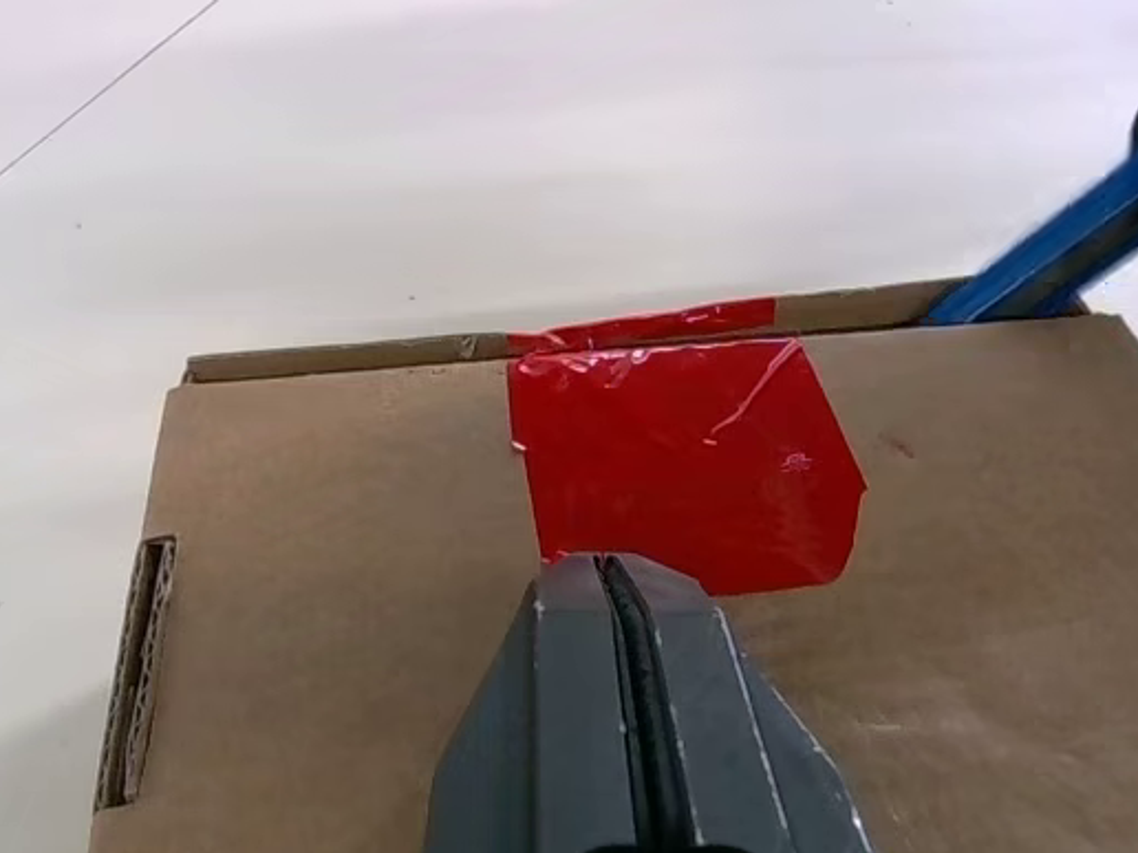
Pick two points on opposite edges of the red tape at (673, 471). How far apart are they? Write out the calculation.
Physical size ≈ 4.3 cm
Edge pixels: (527, 481), (855, 460)
Size in pixels = √((855 − 527)² + (481 − 460)²) = 329 px
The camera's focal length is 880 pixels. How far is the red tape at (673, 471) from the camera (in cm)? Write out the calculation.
Depth = focal length × physical size ÷ size in pixels = 880 × 4.3 ÷ 329 = 11.5 cm
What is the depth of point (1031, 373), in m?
0.128
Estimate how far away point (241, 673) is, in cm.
10.1
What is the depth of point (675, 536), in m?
0.107
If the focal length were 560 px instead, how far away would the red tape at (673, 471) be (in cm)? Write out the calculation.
Depth = focal length × physical size ÷ size in pixels = 560 × 4.3 ÷ 329 = 7.3 cm
